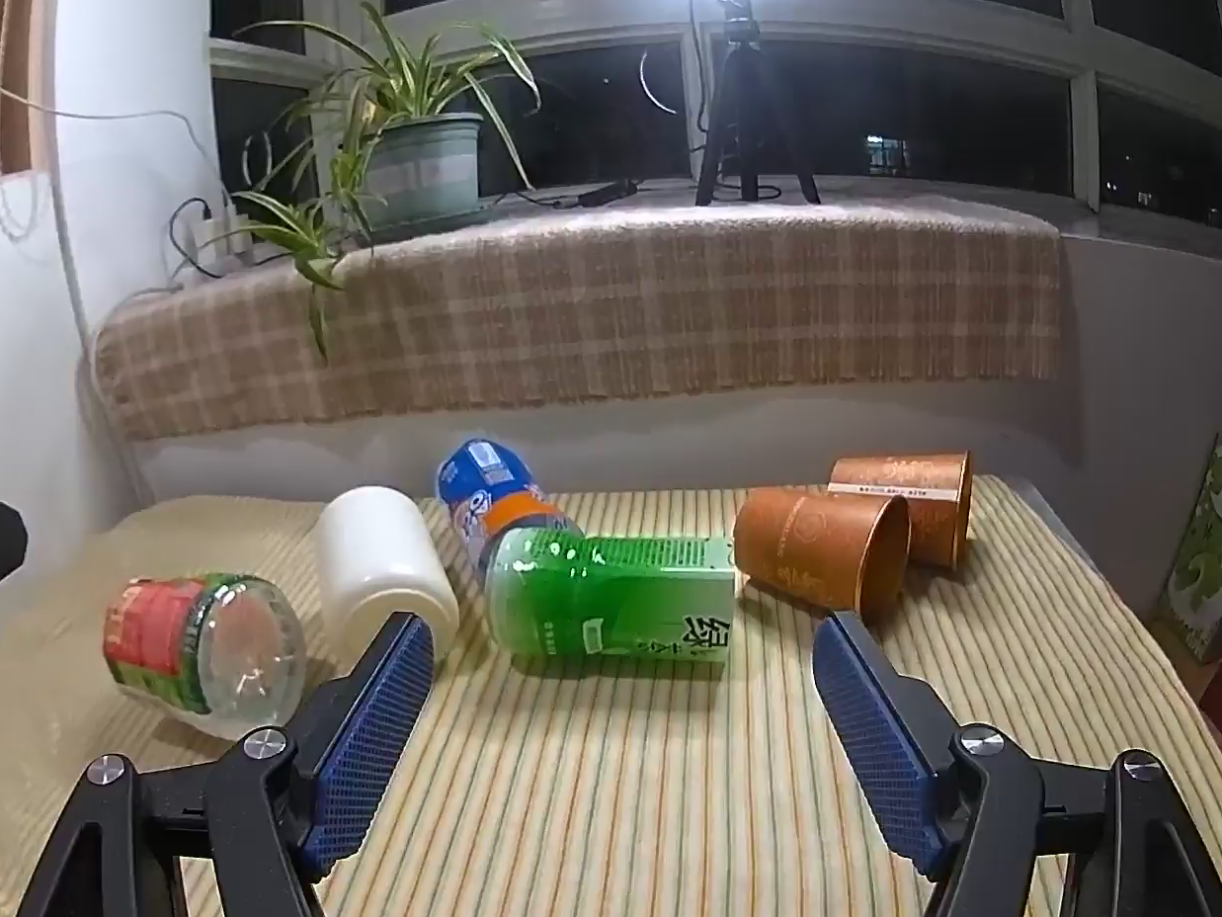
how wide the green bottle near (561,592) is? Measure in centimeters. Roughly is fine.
6
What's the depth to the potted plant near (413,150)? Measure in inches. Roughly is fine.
19
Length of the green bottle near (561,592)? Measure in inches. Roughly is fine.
4
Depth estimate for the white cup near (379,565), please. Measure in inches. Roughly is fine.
11
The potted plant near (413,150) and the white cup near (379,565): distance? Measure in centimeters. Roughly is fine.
40
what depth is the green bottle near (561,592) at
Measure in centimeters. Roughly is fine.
27
